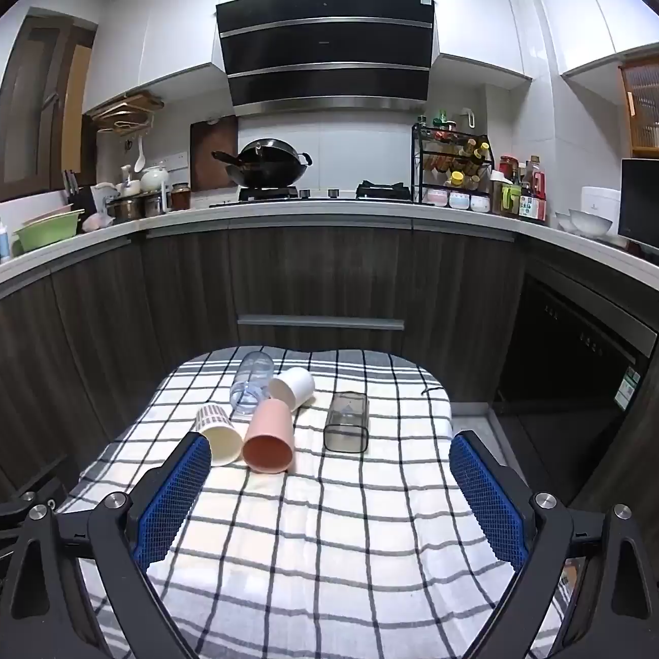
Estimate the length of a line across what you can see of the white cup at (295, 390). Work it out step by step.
Actual span ≈ 6.4 cm
Opposite edges: (281, 372), (304, 401)
Apparent span = √((304 - 281)² + (401 - 372)²) = 37 px
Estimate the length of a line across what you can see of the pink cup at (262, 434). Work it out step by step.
Actual span ≈ 6.7 cm
Opposite edges: (245, 433), (293, 438)
Apparent span = √((293 - 245)² + (438 - 433)²) = 48 px
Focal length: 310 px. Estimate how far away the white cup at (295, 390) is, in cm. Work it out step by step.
Distance = focal length × actual span / apparent span = 310 × 6.4 / 37 = 53.6 cm
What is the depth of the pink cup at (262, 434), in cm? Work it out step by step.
Distance = focal length × actual span / apparent span = 310 × 6.7 / 48 = 43.3 cm
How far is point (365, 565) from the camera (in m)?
0.291
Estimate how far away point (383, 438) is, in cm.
49.2
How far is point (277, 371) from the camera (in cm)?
67.7
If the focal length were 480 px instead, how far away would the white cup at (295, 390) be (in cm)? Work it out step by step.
Distance = focal length × actual span / apparent span = 480 × 6.4 / 37 = 83.0 cm
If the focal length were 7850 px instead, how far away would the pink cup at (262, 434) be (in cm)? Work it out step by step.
Distance = focal length × actual span / apparent span = 7850 × 6.7 / 48 = 1095.7 cm
